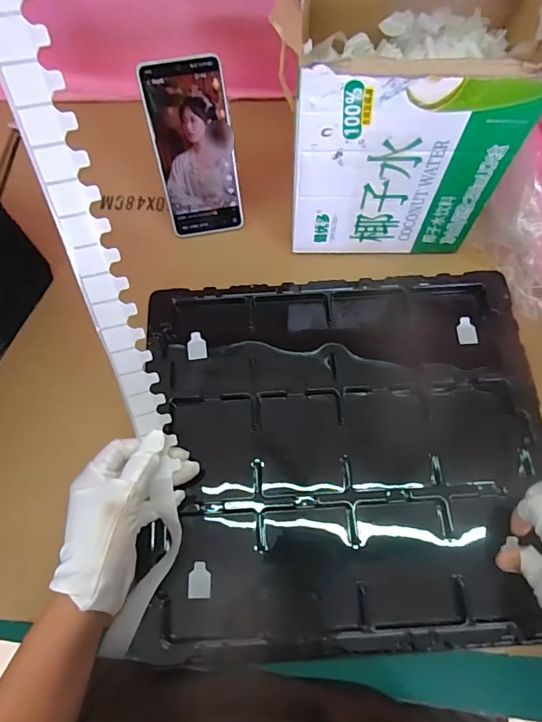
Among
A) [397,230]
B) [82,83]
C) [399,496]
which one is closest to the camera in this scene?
[399,496]

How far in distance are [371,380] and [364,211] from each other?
16.4cm

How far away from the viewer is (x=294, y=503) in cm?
40.8

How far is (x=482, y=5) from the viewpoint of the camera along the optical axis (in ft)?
1.284

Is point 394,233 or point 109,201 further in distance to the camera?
point 109,201

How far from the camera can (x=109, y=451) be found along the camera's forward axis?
0.378 meters

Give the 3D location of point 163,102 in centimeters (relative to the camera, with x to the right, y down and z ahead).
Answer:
(-10.0, -24.1, 42.8)

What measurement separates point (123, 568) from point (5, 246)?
0.305 meters

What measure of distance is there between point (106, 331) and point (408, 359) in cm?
29.3

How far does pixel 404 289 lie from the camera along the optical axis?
47.4 centimetres

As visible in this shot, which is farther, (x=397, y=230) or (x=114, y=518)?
(x=397, y=230)

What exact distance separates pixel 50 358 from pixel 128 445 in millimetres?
170

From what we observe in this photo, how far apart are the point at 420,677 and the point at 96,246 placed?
0.405m

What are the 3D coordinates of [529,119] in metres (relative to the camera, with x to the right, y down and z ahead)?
(0.193, -0.181, 0.342)

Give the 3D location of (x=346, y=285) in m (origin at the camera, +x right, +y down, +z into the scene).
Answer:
(0.079, -0.080, 0.481)

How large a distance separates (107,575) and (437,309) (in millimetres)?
381

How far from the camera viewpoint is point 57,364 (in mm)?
492

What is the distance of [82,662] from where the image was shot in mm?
325

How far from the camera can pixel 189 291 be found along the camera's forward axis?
1.573 ft

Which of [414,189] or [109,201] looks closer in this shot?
[414,189]

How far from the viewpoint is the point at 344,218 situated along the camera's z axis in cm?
45.0

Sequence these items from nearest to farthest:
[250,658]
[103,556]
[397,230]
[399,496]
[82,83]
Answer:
[103,556] → [250,658] → [399,496] → [397,230] → [82,83]

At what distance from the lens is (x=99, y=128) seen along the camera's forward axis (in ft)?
1.788
